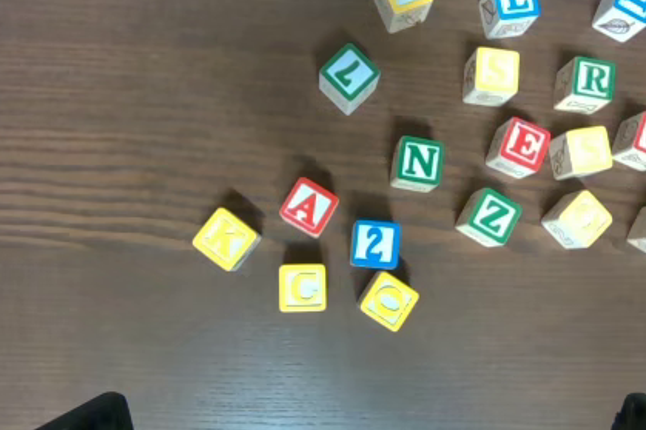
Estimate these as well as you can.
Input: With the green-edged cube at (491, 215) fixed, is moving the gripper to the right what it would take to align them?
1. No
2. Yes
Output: 2. Yes
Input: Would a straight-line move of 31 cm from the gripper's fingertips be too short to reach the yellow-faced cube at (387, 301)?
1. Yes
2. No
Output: 2. No
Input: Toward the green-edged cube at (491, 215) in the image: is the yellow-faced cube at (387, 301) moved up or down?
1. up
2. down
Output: 1. up
